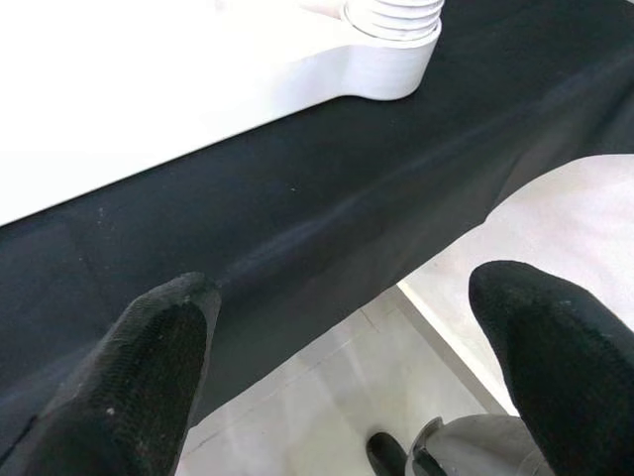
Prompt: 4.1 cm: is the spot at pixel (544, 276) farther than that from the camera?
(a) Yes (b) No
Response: a

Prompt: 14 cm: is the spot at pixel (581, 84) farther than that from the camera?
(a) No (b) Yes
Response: b

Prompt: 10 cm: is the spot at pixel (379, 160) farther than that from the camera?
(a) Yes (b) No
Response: a

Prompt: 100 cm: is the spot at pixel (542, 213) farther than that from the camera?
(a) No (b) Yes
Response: a

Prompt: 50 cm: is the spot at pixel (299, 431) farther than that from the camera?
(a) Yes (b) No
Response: a

